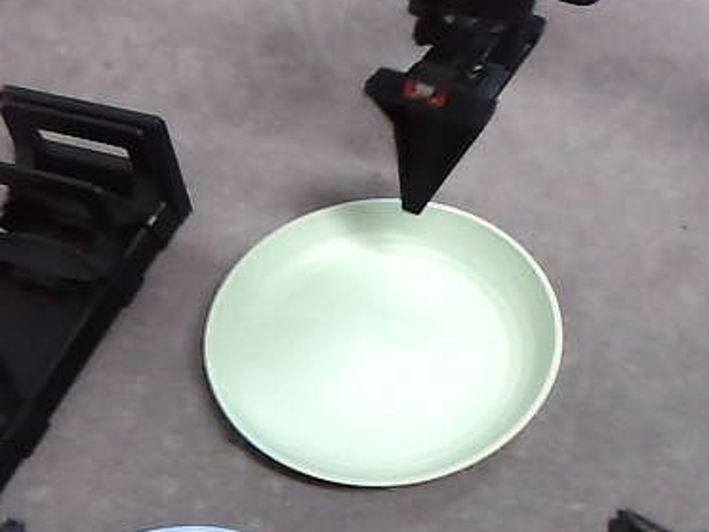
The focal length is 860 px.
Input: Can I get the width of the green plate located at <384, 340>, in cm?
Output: 20.3 centimetres
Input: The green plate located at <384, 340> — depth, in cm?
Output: 51.2 centimetres
